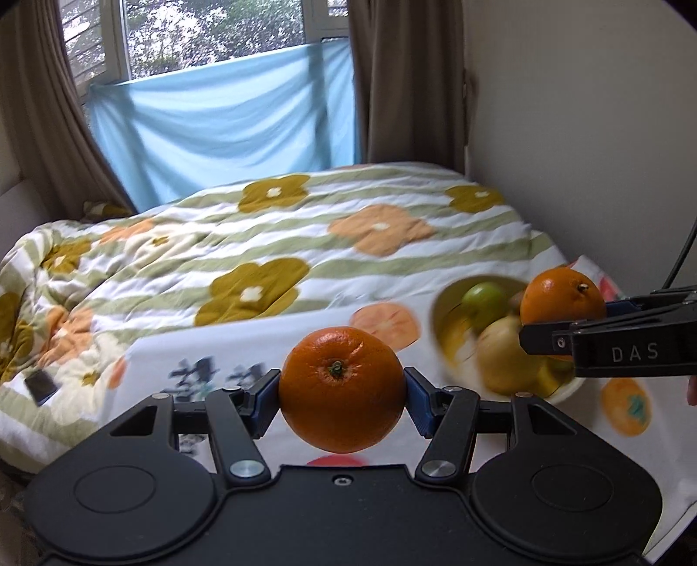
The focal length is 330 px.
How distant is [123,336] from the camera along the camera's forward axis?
0.68 metres

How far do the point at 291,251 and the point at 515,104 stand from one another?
1013 millimetres

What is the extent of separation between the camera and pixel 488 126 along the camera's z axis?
115.0cm

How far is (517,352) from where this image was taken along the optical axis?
0.27m

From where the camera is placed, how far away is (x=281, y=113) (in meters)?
1.34

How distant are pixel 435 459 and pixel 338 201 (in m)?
1.06

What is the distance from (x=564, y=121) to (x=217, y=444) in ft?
3.90

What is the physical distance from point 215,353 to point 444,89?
58.31 inches

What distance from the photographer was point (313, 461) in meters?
0.27

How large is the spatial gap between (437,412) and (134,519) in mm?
89

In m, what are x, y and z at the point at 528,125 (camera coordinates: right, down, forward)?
(0.682, -0.651, 0.920)

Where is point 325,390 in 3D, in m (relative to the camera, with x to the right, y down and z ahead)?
(-0.006, 0.032, 0.116)

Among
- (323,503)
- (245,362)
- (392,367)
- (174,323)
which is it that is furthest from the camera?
(174,323)

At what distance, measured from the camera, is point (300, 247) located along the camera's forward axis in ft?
2.84

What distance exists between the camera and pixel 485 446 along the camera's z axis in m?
0.26

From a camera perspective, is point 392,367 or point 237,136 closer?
point 392,367

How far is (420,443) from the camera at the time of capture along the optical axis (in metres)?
0.27

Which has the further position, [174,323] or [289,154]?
[289,154]

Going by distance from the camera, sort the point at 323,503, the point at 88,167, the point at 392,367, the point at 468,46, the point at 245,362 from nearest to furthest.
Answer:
1. the point at 323,503
2. the point at 392,367
3. the point at 245,362
4. the point at 468,46
5. the point at 88,167

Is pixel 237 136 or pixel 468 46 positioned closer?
pixel 468 46

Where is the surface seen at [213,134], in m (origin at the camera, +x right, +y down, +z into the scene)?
(-0.620, -0.803, 1.317)

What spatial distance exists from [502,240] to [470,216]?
164 millimetres

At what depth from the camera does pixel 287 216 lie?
39.73 inches
